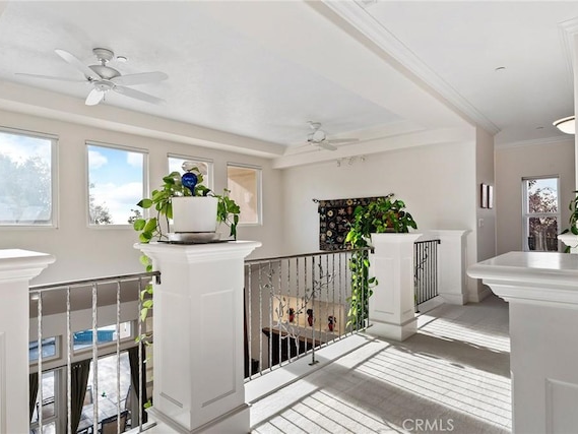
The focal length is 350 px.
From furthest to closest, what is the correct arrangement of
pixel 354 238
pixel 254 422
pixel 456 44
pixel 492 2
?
pixel 354 238
pixel 456 44
pixel 492 2
pixel 254 422

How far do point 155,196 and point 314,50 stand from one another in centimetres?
160

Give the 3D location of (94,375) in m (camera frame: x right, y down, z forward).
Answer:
(-0.96, 0.79, 1.69)

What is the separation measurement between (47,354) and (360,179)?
18.4ft

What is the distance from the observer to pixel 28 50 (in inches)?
118

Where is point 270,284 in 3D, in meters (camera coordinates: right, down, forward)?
(-0.12, 0.45, 2.31)

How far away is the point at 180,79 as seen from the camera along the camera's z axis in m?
3.67

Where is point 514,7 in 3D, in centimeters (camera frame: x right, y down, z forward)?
(151, -140, 235)

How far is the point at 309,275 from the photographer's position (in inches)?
277

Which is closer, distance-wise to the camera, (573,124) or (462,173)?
(573,124)

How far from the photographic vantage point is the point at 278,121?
529 cm

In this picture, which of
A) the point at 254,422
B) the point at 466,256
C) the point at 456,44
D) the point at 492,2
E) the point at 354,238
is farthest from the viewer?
the point at 466,256

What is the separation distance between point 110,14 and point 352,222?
4668 millimetres

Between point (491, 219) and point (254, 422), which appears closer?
point (254, 422)

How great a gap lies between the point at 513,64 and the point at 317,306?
554cm

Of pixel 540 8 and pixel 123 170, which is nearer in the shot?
pixel 540 8

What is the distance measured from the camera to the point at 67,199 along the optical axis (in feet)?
14.7

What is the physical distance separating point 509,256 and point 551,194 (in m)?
6.35

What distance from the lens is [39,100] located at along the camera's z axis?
392 centimetres

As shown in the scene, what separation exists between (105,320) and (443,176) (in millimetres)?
5453

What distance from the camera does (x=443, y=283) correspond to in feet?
16.5

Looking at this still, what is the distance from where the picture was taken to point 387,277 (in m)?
3.24

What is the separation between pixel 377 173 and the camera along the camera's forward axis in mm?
6104
